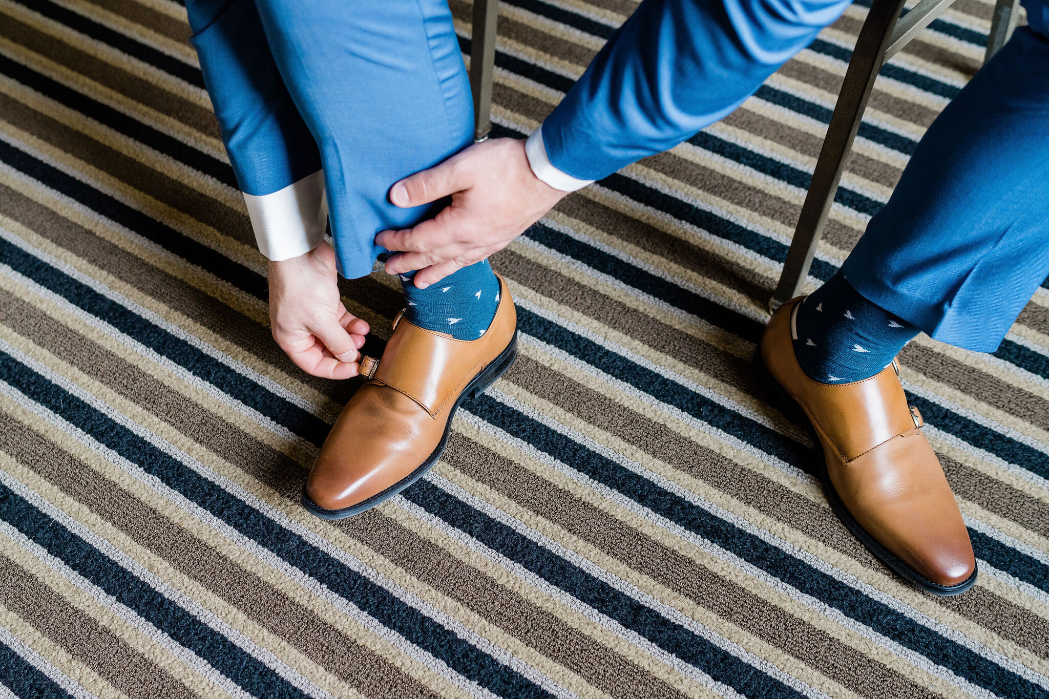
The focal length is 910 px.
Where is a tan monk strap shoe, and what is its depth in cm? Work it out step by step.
Position in the image: (874, 464)
Edges: (771, 320), (964, 590)
Size in the image = sqrt((964 - 771)**2 + (590 - 320)**2) = 332 px
Physical size ~ 27.5 cm
Depth = focal length * physical size / size in the image = 910 * 27.5 / 332 = 75.4 cm
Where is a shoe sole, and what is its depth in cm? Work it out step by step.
Position in the image: (837, 503)
Edges: (751, 363), (940, 595)
Size in the image = sqrt((940 - 751)**2 + (595 - 363)**2) = 299 px
Physical size ~ 25.3 cm
Depth = focal length * physical size / size in the image = 910 * 25.3 / 299 = 77.0 cm
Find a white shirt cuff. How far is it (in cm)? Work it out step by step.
Position in the image: (290, 218)
Edges: (259, 251), (323, 171)
Size in the image = sqrt((323 - 259)**2 + (251 - 171)**2) = 102 px
Physical size ~ 7.4 cm
Depth = focal length * physical size / size in the image = 910 * 7.4 / 102 = 66.0 cm
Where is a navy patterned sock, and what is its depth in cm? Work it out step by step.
Position in the image: (845, 334)
Edges: (794, 326), (907, 342)
Size in the image = sqrt((907 - 794)**2 + (342 - 326)**2) = 114 px
Physical size ~ 9.2 cm
Depth = focal length * physical size / size in the image = 910 * 9.2 / 114 = 73.4 cm
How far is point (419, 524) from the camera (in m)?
0.769
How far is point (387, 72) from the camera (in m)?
0.545
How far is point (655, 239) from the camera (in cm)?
93.8
